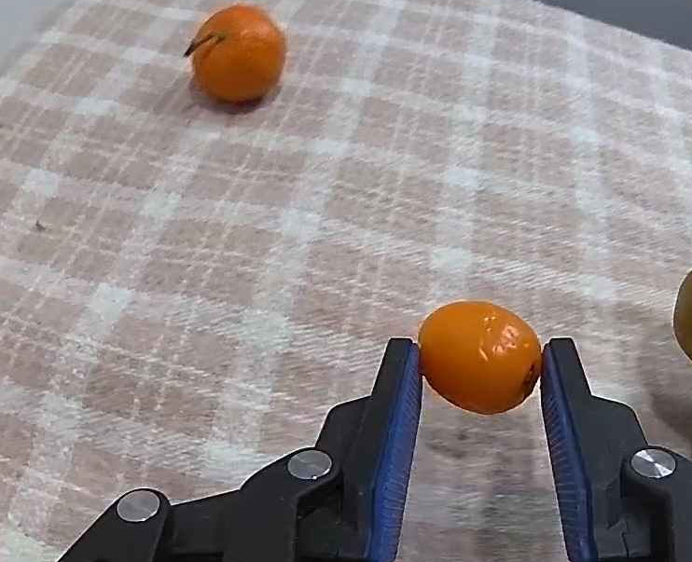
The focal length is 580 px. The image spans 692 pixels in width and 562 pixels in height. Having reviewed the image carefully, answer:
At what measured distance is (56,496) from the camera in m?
0.126

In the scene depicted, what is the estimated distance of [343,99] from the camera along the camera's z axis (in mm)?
220

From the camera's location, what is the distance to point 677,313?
0.449 feet

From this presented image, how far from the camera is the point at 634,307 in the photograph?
17.1 centimetres

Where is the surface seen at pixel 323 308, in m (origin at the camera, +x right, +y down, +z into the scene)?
(-0.007, 0.008, 0.164)

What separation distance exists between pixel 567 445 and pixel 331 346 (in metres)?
0.083

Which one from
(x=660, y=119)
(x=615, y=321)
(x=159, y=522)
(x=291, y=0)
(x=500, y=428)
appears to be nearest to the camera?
(x=159, y=522)

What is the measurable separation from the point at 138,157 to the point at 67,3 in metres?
0.133

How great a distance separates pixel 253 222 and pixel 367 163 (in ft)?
0.158

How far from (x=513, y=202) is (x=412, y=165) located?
0.038 meters

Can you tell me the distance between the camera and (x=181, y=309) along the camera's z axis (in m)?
0.160

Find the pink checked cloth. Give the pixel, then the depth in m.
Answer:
(398,168), 0.199 m

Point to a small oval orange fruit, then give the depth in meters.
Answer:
(479, 354), 0.114 meters

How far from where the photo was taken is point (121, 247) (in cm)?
17.1

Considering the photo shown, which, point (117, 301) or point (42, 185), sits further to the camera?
point (42, 185)

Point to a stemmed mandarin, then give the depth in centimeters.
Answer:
(237,51), 19.6 centimeters

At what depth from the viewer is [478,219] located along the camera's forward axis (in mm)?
188

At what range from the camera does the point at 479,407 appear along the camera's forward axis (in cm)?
11.7

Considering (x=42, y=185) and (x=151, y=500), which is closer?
(x=151, y=500)

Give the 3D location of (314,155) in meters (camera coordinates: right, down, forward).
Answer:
(-0.012, -0.044, 0.200)
